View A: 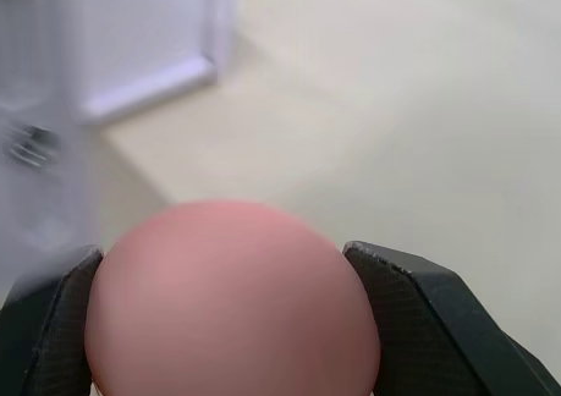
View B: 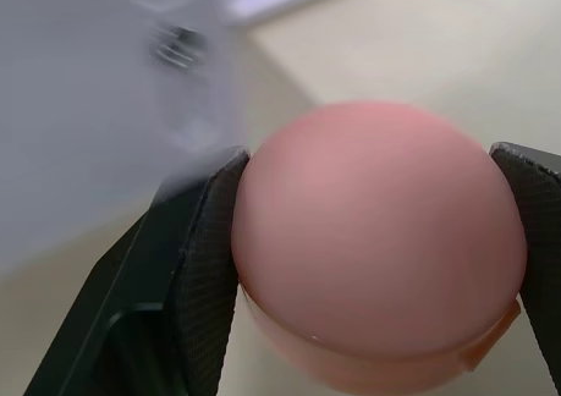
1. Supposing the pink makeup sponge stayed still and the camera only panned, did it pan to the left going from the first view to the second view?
yes
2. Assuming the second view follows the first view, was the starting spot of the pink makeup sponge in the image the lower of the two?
yes
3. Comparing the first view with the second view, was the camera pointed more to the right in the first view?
yes
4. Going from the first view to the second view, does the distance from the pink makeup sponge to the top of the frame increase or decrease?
decrease
